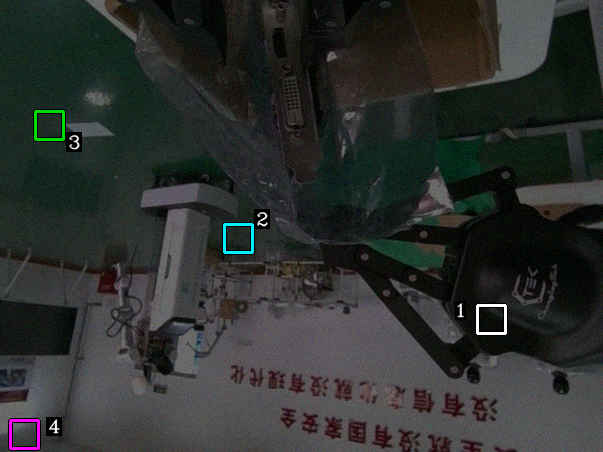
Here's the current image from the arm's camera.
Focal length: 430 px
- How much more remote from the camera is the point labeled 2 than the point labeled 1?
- About 5.00m
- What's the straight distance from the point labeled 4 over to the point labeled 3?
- About 6.35m
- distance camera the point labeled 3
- About 2.56m
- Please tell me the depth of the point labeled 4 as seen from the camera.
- About 6.65m
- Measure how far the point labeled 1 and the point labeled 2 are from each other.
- About 5.07m
